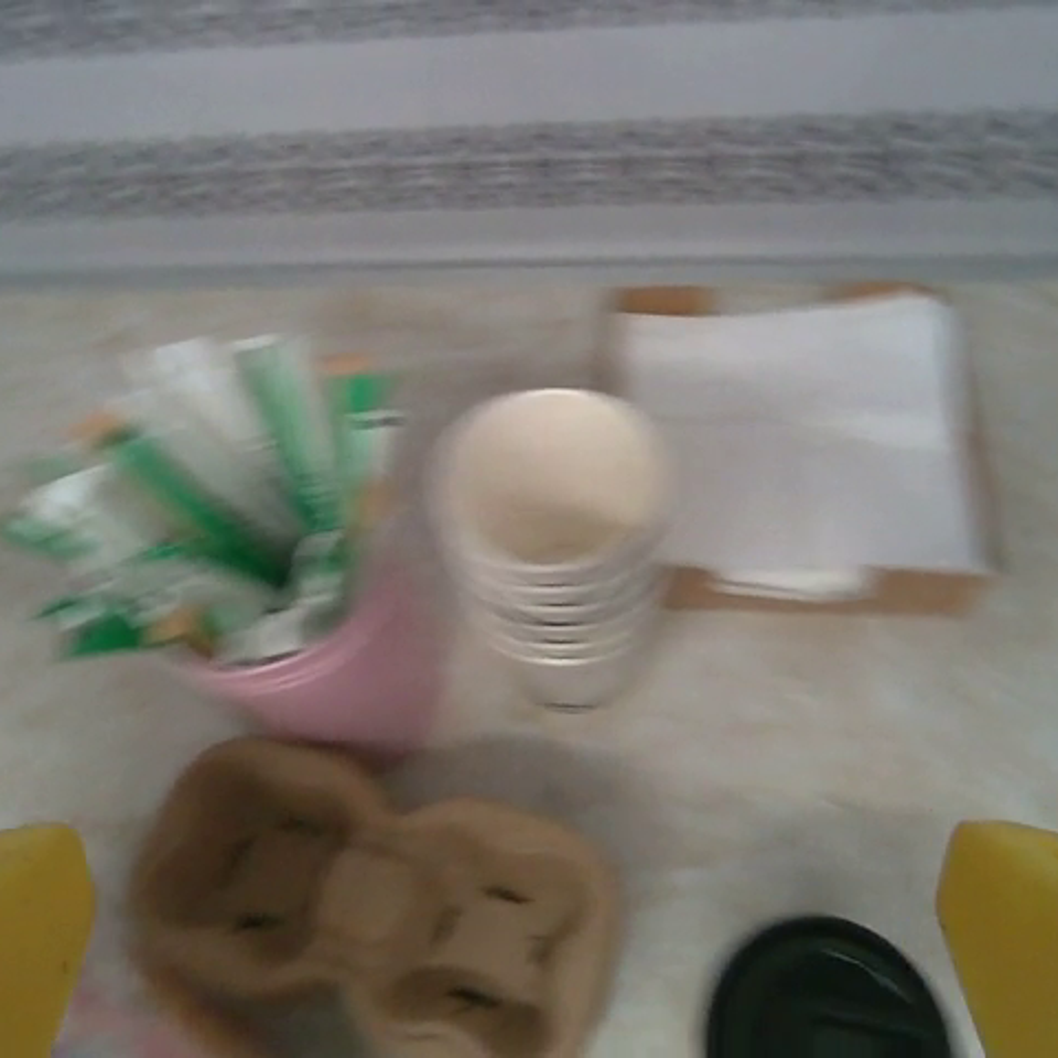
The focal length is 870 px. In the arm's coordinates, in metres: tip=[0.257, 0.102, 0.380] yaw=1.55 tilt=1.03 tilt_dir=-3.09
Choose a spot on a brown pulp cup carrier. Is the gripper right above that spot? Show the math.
Brown pulp cup carrier: at (461, 920)
Spot straight below the gripper: (600, 1029)
Offset right in the picture ≈ -0.061 m
Offset up in the picture ≈ 0.047 m
Picture right, in the arm's axes = (cos(yaw), sin(yaw)) = (cos(1.55), sin(1.55)) = (0.021, 1.000)
Picture up, in the arm's axes = (-sin(yaw), cos(yaw)) = (-1.000, 0.021)
Move = offset right × picture right + offset up × picture up = -0.061 × (0.021, 1.000) + 0.047 × (-1.000, 0.021) = (-0.048, -0.060) m
Goal = tip + move = (0.257, 0.102) + (-0.048, -0.060) = (0.209, 0.042) m
Distance to move = √((-0.048)² + (-0.060)²) = 0.077 m
Lined up (within 0.02 m)? 0.077 ≥ 0.02, so no
